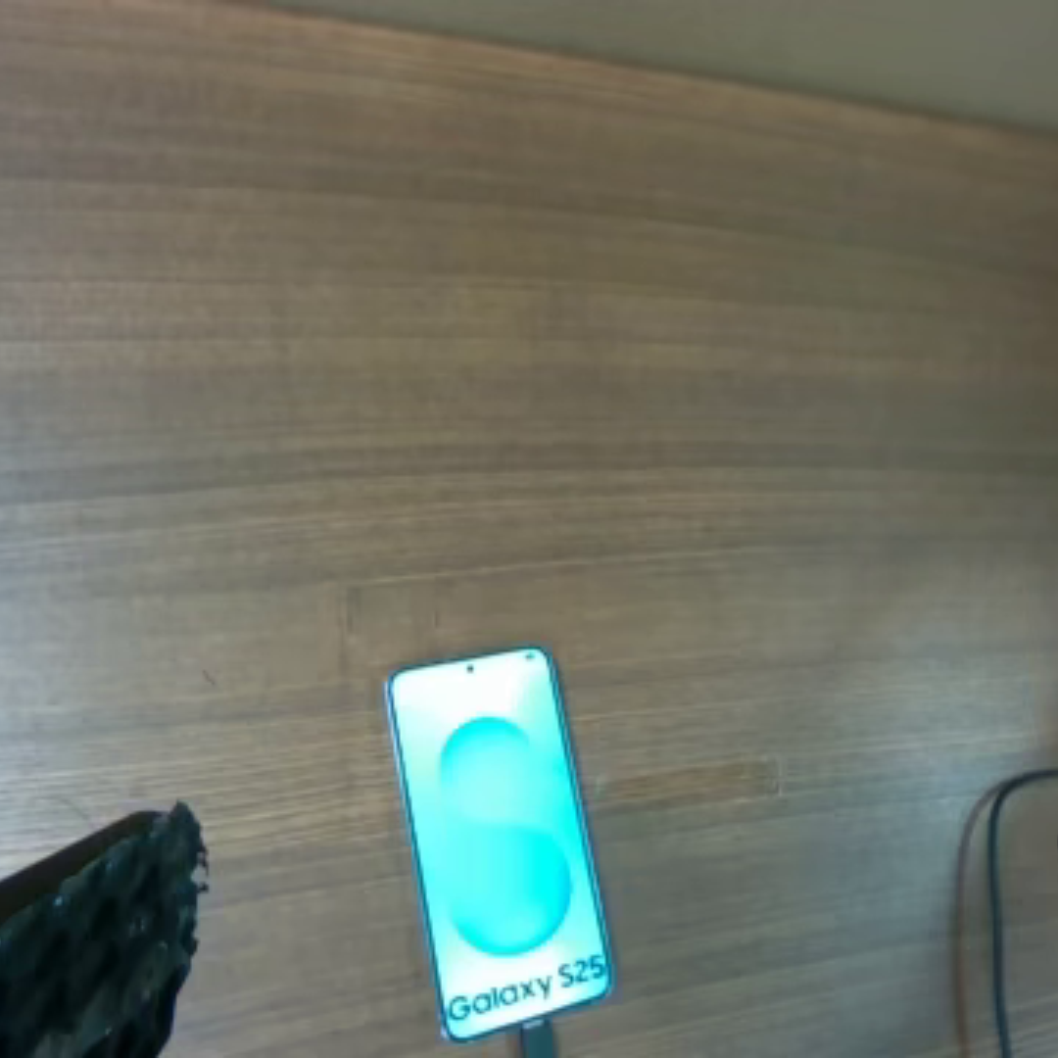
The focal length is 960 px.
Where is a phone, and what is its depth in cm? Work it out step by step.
Position in the image: (474, 706)
Opposite edges: (416, 858), (587, 827)
Size in the image = sqrt((587 - 416)**2 + (858 - 827)**2) = 174 px
Physical size ~ 6.9 cm
Distance = focal length * physical size / size in the image = 960 * 6.9 / 174 = 38.1 cm
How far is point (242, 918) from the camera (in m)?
0.35
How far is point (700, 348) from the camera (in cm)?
48.5
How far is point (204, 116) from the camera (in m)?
0.42
